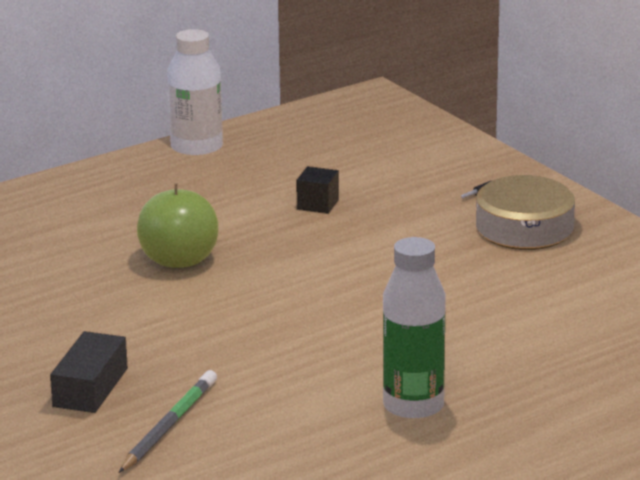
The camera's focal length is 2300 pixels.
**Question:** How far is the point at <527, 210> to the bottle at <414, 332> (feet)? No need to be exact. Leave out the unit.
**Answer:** 1

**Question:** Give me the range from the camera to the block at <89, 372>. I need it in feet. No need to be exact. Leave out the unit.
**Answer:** 6

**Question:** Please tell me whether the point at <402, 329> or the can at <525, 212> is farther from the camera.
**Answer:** can at <525, 212>

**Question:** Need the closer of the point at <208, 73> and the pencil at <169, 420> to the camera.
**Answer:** pencil at <169, 420>

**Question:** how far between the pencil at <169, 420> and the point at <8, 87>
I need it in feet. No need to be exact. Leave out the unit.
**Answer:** 2

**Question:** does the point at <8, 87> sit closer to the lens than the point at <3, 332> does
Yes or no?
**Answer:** no

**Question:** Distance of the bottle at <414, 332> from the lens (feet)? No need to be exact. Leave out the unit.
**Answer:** 6

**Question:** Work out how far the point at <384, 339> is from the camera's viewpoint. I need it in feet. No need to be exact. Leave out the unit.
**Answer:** 6

